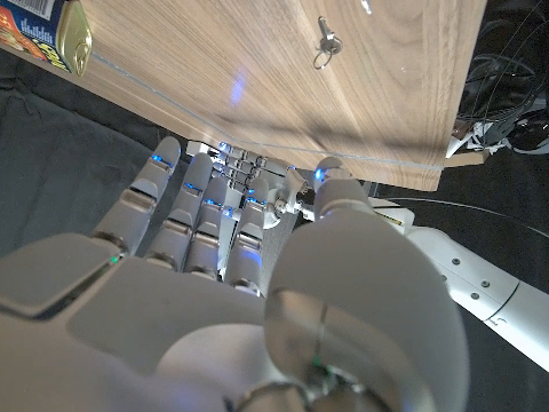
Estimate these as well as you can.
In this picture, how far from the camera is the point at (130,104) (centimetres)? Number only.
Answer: 60.3
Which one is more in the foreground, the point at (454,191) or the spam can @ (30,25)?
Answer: spam can @ (30,25)
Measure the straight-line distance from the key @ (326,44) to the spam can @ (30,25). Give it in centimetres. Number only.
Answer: 28.0
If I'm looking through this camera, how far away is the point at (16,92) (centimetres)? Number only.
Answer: 50.1
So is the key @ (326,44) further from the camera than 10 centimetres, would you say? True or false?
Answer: true
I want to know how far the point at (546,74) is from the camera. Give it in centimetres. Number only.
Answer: 111.7
